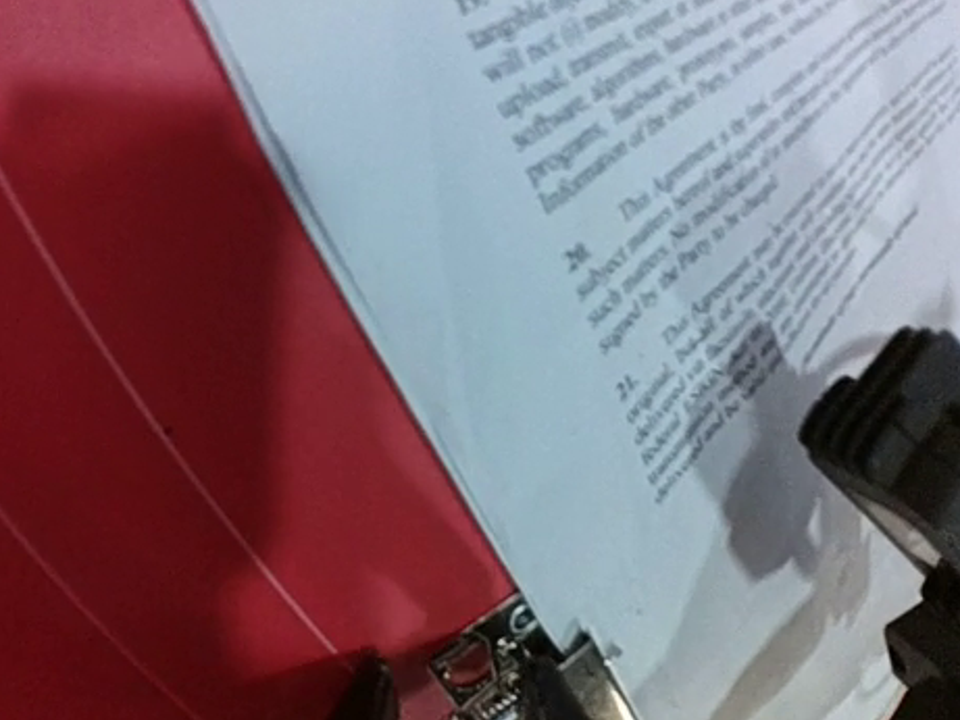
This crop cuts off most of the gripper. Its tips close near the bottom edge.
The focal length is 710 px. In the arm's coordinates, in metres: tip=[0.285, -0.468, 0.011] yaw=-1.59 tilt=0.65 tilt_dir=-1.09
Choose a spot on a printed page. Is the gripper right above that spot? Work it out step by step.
Printed page: at (629, 125)
Where the gripper would land: (438, 671)
Gap right in the picture ≈ 0.033 m
Gap up in the picture ≈ 0.081 m
Picture right, in the arm's axes = (cos(yaw), sin(yaw)) = (cos(-1.59), sin(-1.59)) = (-0.019, -1.000)
Picture up, in the arm's axes = (-sin(yaw), cos(yaw)) = (1.000, -0.019)
Move = gap right · picture right + gap up · picture up = 0.033 · (-0.019, -1.000) + 0.081 · (1.000, -0.019) = (0.080, -0.035) m
Goal = tip + move = (0.285, -0.468) + (0.080, -0.035) = (0.365, -0.503) m
Length of the move = √(0.080² + (-0.035)²) = 0.087 m
Lined up (within 0.02 m)? 0.087 ≥ 0.02, so no
